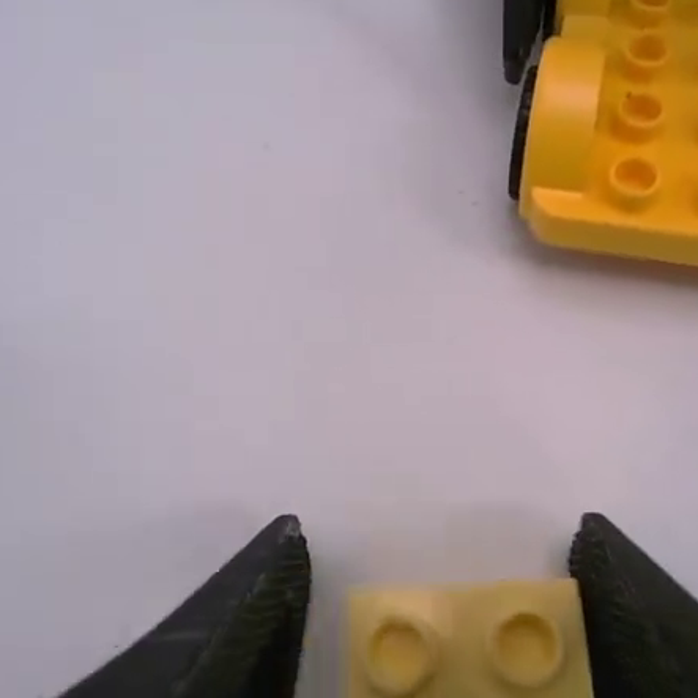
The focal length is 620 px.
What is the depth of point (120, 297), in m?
0.132
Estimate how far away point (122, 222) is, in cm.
14.1
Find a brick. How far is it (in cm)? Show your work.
Position in the image: (468, 642)
Edge pixels: (347, 638), (585, 638)
Size in the image = 585 - 347 = 238 px
True size: about 3.1 cm
Depth = focal length * true size / size in the image = 620 * 3.1 / 238 = 8.1 cm
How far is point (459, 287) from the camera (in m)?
0.127
